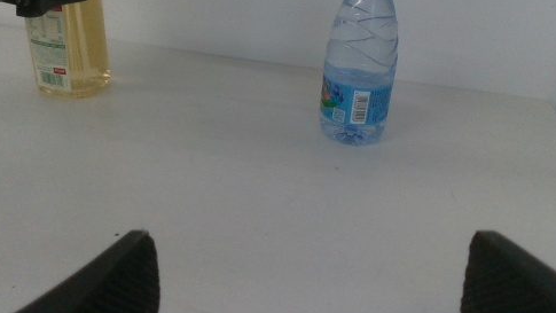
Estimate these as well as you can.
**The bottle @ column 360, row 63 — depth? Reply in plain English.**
I'd say 45.5 centimetres.

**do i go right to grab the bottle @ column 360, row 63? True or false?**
true

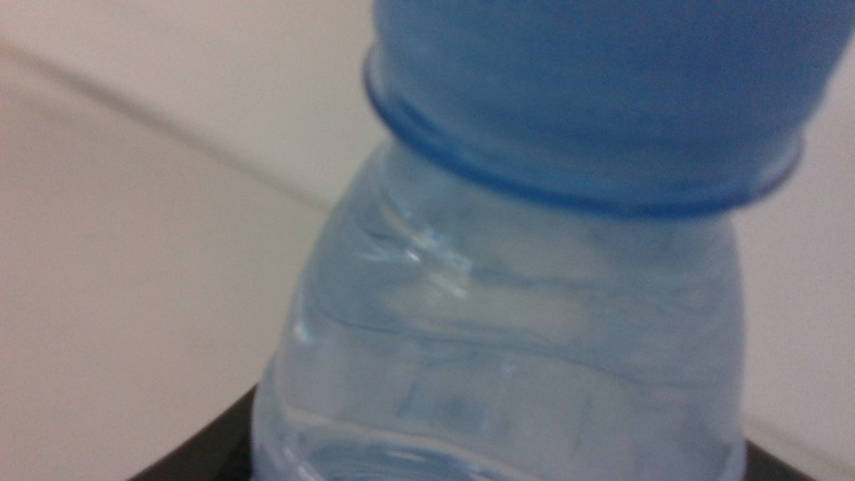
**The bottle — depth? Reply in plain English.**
I'd say 23.4 centimetres.

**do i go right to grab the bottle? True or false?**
true

